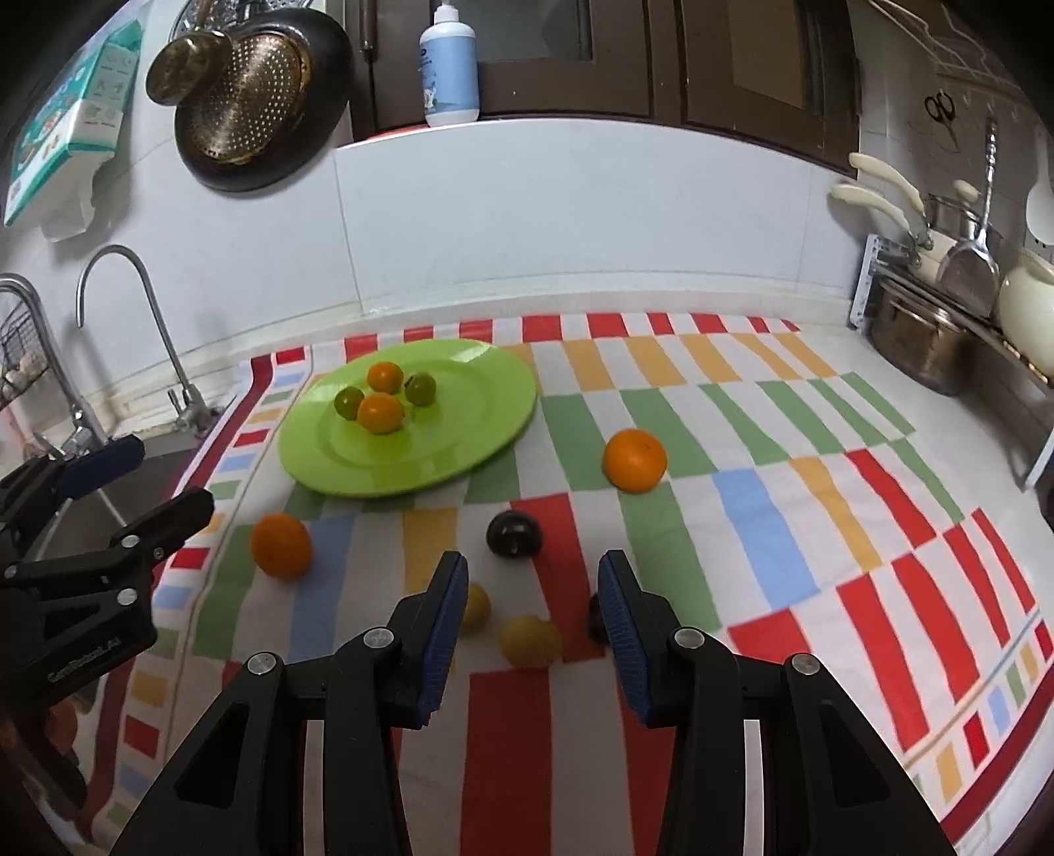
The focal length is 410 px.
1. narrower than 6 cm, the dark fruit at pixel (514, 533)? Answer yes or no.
Yes
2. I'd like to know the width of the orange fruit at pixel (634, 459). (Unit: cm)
3.9 cm
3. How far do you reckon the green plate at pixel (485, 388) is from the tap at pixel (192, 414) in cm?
35.0 cm
